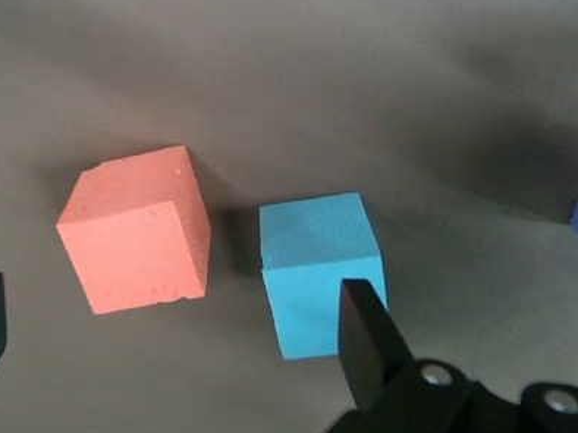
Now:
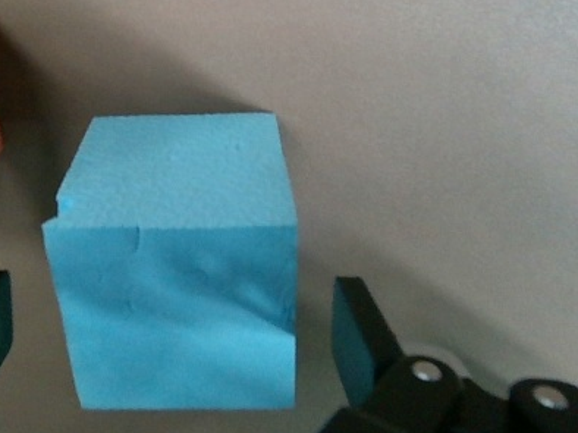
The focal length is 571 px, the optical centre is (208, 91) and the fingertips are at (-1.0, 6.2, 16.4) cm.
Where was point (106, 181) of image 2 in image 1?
[282, 244]
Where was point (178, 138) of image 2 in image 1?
[310, 214]
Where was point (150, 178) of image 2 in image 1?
[303, 239]
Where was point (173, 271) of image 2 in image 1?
[324, 287]
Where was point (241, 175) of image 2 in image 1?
[348, 232]
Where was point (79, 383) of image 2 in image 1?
[282, 347]
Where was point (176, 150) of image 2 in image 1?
[311, 222]
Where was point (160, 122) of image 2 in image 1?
[297, 205]
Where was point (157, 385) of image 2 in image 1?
[317, 344]
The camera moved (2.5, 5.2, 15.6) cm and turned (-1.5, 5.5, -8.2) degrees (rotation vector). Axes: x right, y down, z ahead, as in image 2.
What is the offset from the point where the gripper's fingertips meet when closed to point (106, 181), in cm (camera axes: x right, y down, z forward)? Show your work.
Same point in image 1: (282, 244)
Lens distortion: small
Corrected for the turn = (282, 244) rotated by (1.5, -5.5, 8.2) degrees = (205, 232)
Disparity in x = 205 − 106 = 99 px
Pixels from centre = 205 − 208 = -3 px
Depth = (focal length × move right − pixels from centre × move ahead) ÷ disparity = (571 × 2.5 − (-3) × 15.6) ÷ 99 = (1427.5 − (-46.8)) ÷ 99 = 1474.3 ÷ 99 = 14.9 cm
Right of the camera = (x − centre x) × depth ÷ focal length = (106 − 208) × 14.9 ÷ 571 = -2.7 cm
Down from the camera = (y − centre y) × depth ÷ focal length = (181 − 91) × 14.9 ÷ 571 = 2.3 cm
Offset = (right, down, depth) − fingertips = (-2.7, 2.3, 14.9) − (-1.0, 6.2, 16.4) = (-1.7, -3.9, -1.5) cm
Would closing now pinch that exact spot? no
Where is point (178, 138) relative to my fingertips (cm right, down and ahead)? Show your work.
Same point in image 1: (310, 214)
Lens distortion: small
Corrected for the turn = (310, 214) rotated by (1.5, -5.5, 8.2) degrees = (237, 206)
Disparity in y = 206 − 138 = 68 px
Pixels from centre = 206 − 91 = 115 px
Depth = (focal length × move down − pixels from centre × move ahead) ÷ disparity = (571 × 5.2 − 115 × 15.6) ÷ 68 = (2969.2 − 1794) ÷ 68 = 1175.2 ÷ 68 = 17.3 cm
Right of the camera = (x − centre x) × depth ÷ focal length = (178 − 208) × 17.3 ÷ 571 = -0.9 cm
Down from the camera = (y − centre y) × depth ÷ focal length = (138 − 91) × 17.3 ÷ 571 = 1.4 cm
Offset = (right, down, depth) − fingertips = (-0.9, 1.4, 17.3) − (-1.0, 6.2, 16.4) = (0.1, -4.8, 0.9) cm
Would closing now pinch that exact spot? no
